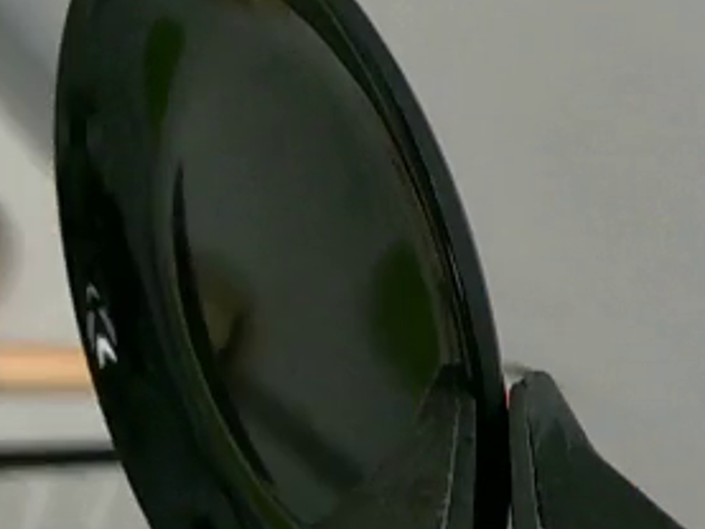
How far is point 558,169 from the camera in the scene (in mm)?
547

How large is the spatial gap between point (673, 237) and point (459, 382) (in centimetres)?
40.7

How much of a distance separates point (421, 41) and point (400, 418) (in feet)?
1.485

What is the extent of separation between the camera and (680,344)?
53.0 centimetres

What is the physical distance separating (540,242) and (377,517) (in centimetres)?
49.3

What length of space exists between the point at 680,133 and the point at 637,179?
36 mm

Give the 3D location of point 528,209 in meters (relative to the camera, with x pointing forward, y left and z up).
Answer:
(0.570, -0.101, 0.032)

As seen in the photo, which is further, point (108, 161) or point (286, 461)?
point (108, 161)

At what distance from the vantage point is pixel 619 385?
0.565 m

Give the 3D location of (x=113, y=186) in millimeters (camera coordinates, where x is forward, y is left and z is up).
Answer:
(214, 48, 16)

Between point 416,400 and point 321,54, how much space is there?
55 mm

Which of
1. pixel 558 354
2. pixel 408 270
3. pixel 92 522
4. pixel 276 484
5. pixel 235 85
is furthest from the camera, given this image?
pixel 558 354

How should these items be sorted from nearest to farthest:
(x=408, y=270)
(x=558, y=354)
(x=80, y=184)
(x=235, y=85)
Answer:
(x=408, y=270) < (x=235, y=85) < (x=80, y=184) < (x=558, y=354)

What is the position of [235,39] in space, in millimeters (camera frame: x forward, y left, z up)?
(171, 19, 37)

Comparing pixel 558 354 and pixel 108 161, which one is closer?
pixel 108 161

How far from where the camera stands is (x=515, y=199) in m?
0.574

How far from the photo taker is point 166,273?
0.208 meters

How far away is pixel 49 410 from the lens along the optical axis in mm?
400

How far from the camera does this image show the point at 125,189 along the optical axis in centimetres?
21.0

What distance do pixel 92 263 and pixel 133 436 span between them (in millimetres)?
39

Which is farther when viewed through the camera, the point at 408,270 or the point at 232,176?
the point at 232,176

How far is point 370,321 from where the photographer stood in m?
0.162

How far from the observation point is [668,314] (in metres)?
0.529
